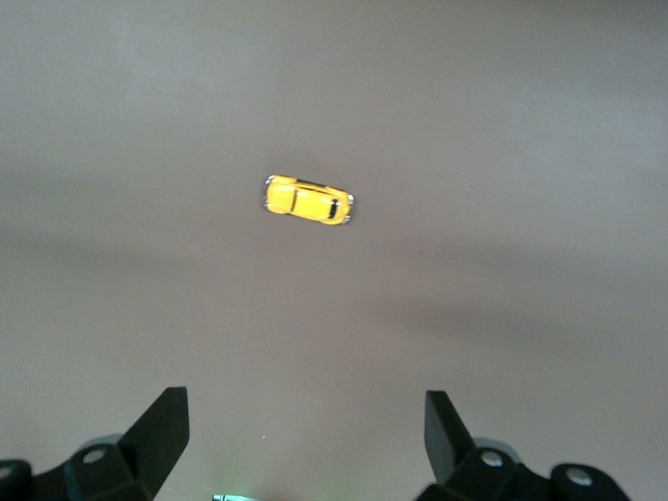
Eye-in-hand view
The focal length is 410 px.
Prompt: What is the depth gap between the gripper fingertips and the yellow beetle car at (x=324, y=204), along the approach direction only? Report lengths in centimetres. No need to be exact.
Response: 34 cm from the fingertips.

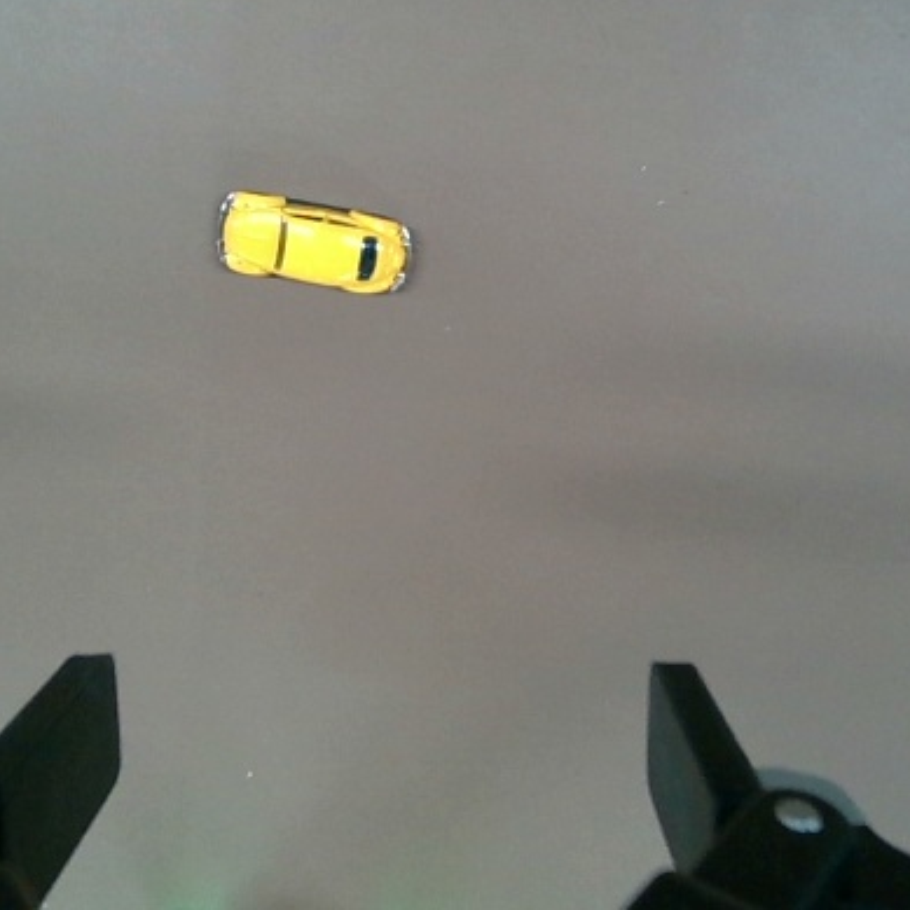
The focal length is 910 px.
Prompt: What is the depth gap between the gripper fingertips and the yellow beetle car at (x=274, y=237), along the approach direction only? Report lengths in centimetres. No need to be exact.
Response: 36 cm from the fingertips.

